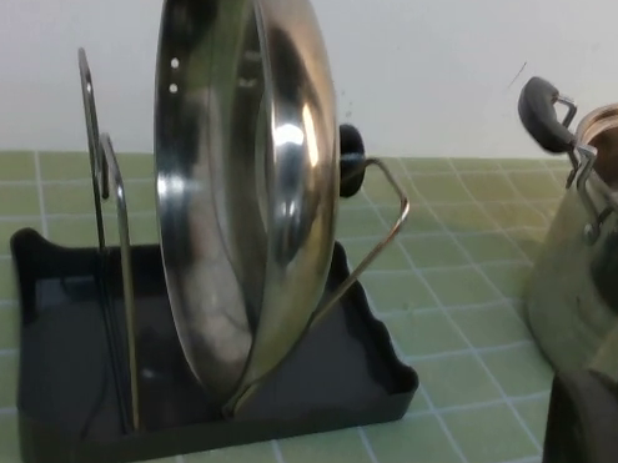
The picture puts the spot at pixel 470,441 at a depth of forty-six centimetres.
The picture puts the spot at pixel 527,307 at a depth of fifty-six centimetres.
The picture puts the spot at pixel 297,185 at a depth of twenty-eight centimetres.
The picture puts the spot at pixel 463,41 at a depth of sixty-eight centimetres.
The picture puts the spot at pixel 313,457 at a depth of forty-two centimetres.
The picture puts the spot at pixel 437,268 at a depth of sixty-one centimetres.
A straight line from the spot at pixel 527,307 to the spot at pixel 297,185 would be thirty-four centimetres long.
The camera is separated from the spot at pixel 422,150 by seventy-four centimetres.
